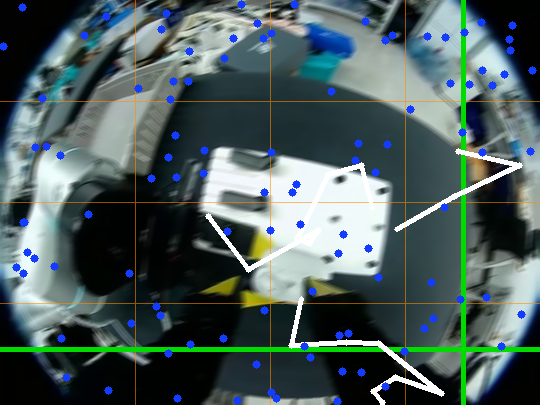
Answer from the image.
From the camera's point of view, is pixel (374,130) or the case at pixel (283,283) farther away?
Pixel (374,130).
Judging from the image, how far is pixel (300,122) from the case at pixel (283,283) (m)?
0.257 m.
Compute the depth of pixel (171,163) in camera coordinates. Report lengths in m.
0.268 m.
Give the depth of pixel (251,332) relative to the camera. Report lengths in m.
0.252 m.
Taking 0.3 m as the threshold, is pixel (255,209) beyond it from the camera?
No.
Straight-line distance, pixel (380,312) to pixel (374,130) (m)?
0.345 m.
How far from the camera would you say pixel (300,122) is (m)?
0.272 m.
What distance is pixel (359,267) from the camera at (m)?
0.250 m.
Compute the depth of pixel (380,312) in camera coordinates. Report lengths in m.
0.252 m.
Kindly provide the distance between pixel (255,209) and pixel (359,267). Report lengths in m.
0.185 m.
